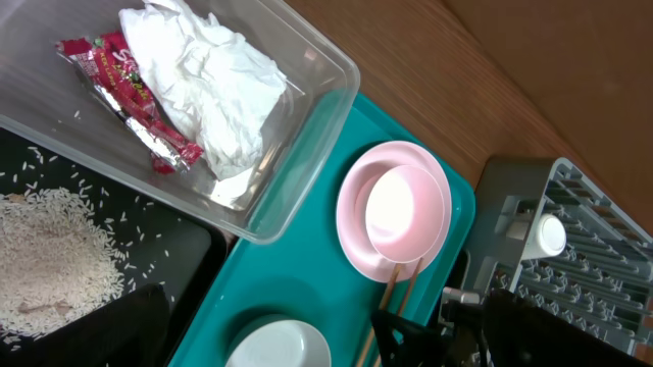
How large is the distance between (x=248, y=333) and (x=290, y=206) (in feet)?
0.551

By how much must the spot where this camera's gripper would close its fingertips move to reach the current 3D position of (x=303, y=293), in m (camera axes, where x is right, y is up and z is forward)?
(-0.029, -0.099, 0.310)

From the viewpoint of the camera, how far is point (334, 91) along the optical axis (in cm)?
32.8

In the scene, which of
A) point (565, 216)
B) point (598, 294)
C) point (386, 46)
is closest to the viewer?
point (386, 46)

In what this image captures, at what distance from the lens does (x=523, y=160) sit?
48.7cm

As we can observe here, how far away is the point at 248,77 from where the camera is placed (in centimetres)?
33.5

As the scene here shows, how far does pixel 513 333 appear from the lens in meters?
0.081

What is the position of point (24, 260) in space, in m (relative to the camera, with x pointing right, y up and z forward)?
(-0.264, -0.066, 0.285)

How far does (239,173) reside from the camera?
34.6 centimetres

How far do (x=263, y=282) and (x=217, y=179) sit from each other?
0.427ft

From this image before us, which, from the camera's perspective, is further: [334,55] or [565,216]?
[565,216]

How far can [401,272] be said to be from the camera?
45.5 centimetres

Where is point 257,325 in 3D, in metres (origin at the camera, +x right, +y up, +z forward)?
(-0.077, -0.156, 0.364)

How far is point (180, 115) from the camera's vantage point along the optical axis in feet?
1.000

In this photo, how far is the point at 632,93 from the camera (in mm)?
461

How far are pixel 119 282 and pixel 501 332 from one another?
344mm

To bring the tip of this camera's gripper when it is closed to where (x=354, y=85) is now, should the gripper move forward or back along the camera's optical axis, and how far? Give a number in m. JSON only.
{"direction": "forward", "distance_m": 0.206}

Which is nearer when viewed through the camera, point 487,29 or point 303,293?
point 303,293

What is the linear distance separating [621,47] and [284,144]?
43.8 cm

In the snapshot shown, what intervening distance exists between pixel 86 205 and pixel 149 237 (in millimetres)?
62

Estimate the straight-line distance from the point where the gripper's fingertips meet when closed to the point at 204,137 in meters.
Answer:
0.256

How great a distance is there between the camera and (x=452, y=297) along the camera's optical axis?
0.351 m

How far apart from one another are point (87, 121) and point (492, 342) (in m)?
0.352

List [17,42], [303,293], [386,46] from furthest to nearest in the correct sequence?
[386,46], [303,293], [17,42]

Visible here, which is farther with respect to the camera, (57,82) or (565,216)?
(565,216)

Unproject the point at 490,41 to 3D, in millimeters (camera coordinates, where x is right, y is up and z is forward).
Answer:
(248, 219, 502)

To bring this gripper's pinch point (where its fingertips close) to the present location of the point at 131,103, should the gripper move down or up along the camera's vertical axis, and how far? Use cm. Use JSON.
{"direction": "up", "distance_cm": 10.3}
